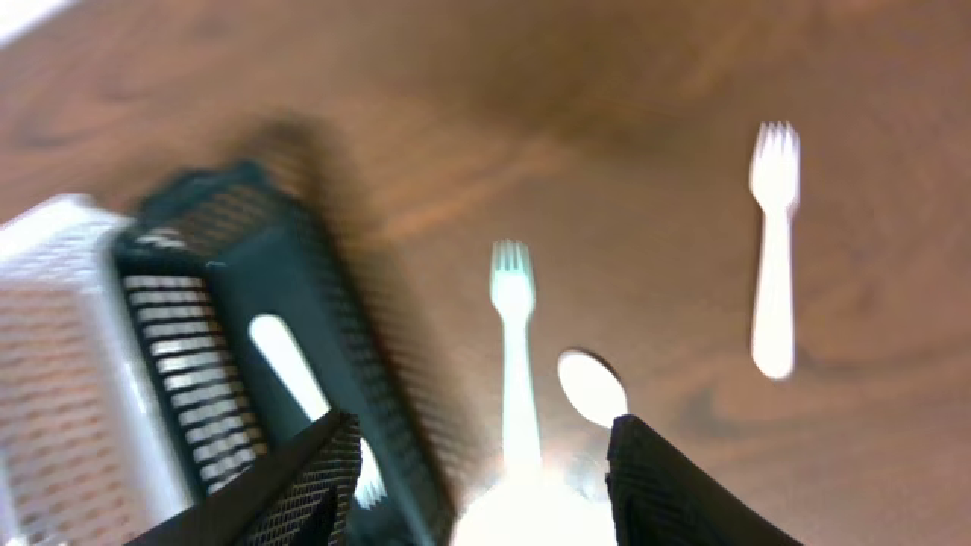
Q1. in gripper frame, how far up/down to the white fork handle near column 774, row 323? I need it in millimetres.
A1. The gripper should go 94 mm down.

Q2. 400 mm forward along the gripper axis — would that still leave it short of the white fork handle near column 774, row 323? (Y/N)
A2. N

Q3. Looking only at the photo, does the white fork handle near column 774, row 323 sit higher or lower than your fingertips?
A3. In the photo, the white fork handle near column 774, row 323 appears higher than the fingertips.

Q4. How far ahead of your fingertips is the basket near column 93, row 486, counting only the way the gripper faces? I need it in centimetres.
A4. I'd say 18.5 cm.

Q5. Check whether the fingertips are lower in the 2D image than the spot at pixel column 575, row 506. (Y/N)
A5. N.

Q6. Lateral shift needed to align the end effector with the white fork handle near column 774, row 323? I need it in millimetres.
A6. 191 mm right, more or less.

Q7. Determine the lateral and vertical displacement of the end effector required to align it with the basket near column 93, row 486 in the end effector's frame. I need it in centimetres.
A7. Go 28.5 cm left and 22.1 cm down.

